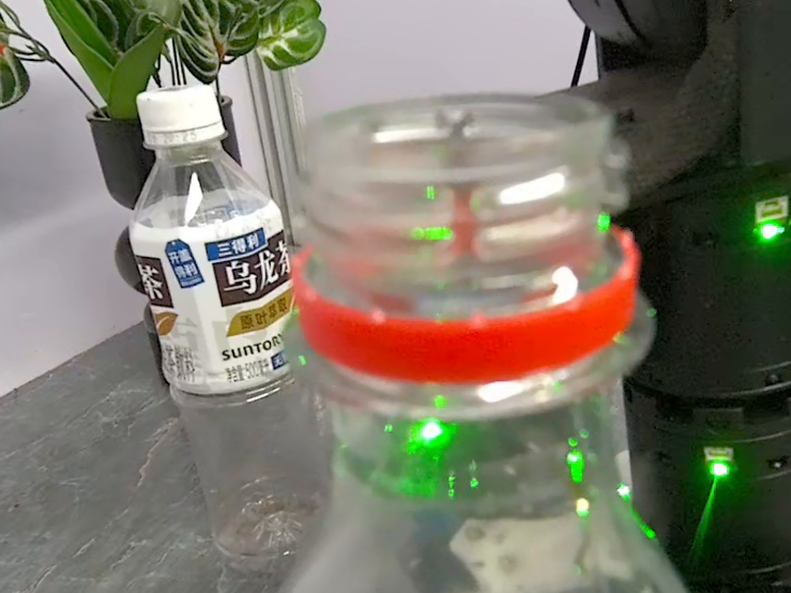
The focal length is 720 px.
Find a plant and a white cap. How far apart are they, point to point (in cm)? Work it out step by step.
Plant: pixel (140, 31), depth: about 39.2 cm
White cap: pixel (177, 111), depth: about 27.9 cm
Offset across the image: about 10.4 cm
Depth offset = 39.2 - 27.9 = 11.3 cm
Straight-line distance = sqrt(offset across the image^2 + depth offset^2) = sqrt(10.4^2 + 11.3^2) = 15.4 cm
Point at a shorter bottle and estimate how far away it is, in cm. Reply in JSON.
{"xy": [204, 232], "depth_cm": 28.6}
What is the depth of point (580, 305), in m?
0.07
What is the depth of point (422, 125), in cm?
6.8
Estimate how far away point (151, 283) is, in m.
0.30
